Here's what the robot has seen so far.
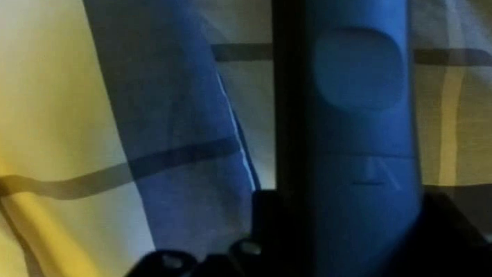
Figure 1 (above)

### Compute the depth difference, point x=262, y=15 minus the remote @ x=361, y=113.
4.6 inches.

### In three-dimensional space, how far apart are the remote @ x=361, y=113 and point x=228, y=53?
4.9 inches.

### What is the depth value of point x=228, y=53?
10.2 inches.

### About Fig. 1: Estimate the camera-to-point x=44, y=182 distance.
8.4 inches.

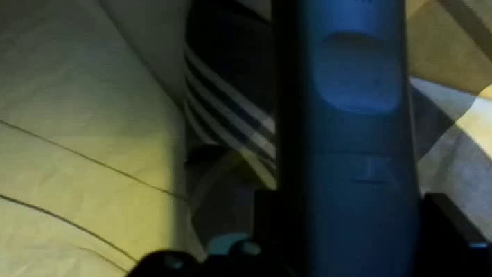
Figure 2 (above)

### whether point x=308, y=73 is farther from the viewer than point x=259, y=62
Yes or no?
No.

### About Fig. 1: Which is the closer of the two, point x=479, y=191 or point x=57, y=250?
Point x=57, y=250.

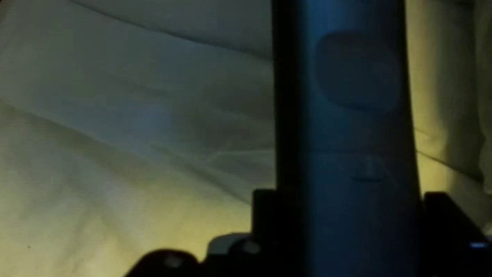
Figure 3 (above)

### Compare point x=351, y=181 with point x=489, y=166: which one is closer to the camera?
Point x=351, y=181.

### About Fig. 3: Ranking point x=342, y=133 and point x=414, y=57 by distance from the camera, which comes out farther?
Point x=414, y=57.

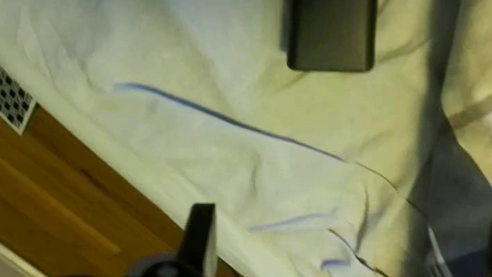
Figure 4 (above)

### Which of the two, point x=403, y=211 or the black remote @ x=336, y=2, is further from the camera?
Point x=403, y=211.

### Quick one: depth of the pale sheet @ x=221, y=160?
15.0 inches.

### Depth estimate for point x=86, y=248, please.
59.4 inches.

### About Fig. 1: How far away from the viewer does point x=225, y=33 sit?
10.2 inches.

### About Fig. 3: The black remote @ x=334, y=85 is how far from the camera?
5.9 inches.

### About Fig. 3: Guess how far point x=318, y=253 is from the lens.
5.5 inches.

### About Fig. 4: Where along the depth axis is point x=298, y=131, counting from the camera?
14.1 inches.

